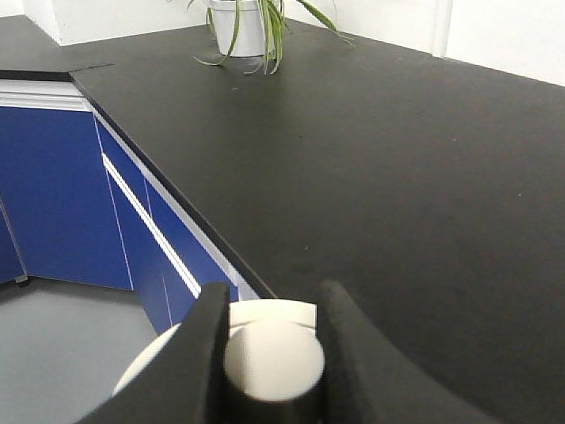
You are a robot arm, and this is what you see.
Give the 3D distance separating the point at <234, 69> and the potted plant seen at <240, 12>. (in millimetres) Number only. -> 134
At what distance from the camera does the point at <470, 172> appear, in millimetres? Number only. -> 652
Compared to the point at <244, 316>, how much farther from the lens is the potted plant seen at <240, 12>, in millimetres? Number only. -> 980
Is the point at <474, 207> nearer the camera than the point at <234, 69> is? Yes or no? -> yes
